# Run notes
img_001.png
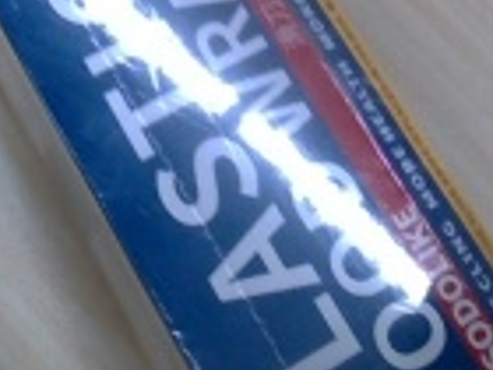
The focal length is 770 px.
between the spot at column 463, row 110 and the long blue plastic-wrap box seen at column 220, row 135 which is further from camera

spot at column 463, row 110

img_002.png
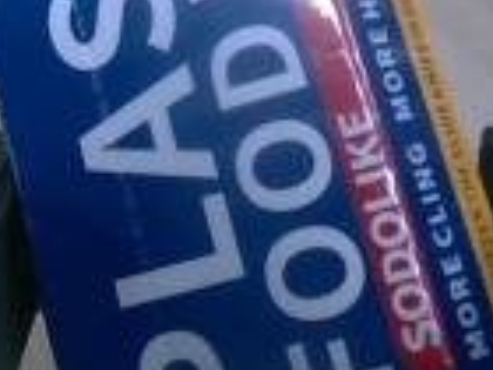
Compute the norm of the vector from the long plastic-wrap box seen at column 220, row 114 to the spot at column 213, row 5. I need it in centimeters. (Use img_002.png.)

1.1

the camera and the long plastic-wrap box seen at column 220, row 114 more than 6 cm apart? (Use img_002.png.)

yes

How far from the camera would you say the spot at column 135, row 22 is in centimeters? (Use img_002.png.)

7.8

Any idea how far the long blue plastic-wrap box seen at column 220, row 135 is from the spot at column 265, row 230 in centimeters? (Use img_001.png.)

1.5

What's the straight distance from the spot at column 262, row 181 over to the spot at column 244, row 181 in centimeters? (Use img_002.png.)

0.2

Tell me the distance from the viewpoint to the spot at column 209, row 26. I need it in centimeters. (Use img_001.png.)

11.3

